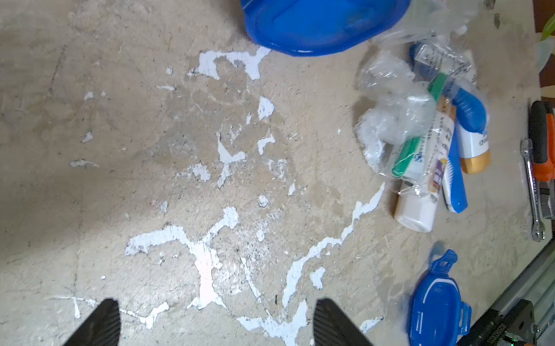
Q: Roughly how far is the spot at pixel x=106, y=184 from the spot at pixel x=300, y=124 in the actual scene? Roughly is fine.
A: around 0.14 meters
Q: Is the spot at pixel x=156, y=256 out past 0.3 meters from the camera? Answer yes or no.
A: no
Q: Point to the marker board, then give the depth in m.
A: I can't tell, because I don't see any marker board.
Q: Let me know the depth of the gold cap. Roughly is fine.
A: around 0.35 meters
Q: Please compute the straight-line distance between the blue toothbrush near x=456, y=178 and the spot at pixel x=237, y=81. Roughly is fine.
A: around 0.28 meters
